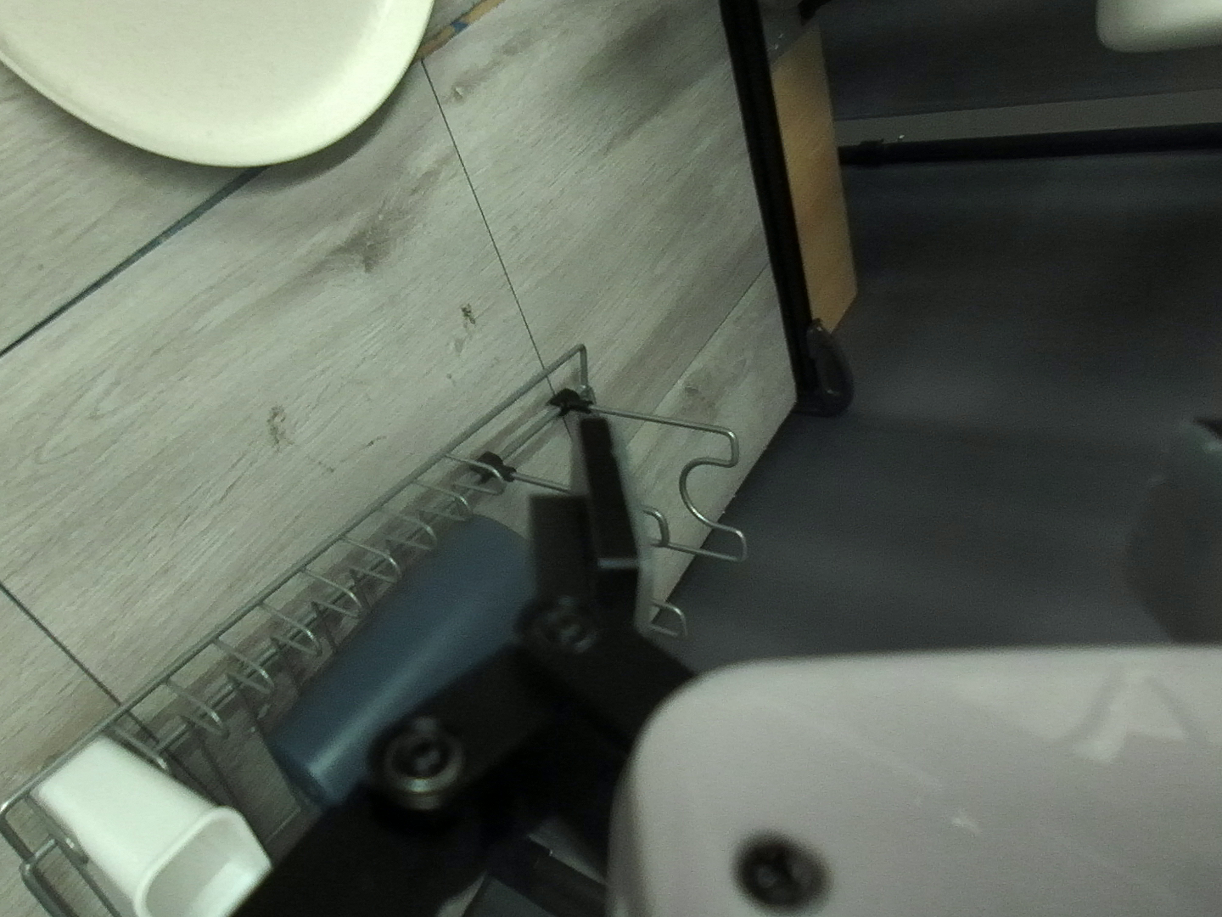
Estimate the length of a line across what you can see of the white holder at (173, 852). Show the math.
Physical size: about 4.5 cm
Edge pixels: (94, 876), (202, 797)
Size in the image = sqrt((202 - 94)^2 + (876 - 797)^2) = 134 px
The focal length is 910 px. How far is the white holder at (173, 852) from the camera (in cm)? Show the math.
Depth = focal length * physical size / size in the image = 910 * 4.5 / 134 = 30.6 cm
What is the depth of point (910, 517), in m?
0.76
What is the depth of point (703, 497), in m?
0.76
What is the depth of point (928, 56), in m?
0.94
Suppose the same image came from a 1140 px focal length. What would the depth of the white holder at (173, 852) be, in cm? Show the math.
Depth = focal length * physical size / size in the image = 1140 * 4.5 / 134 = 38.3 cm
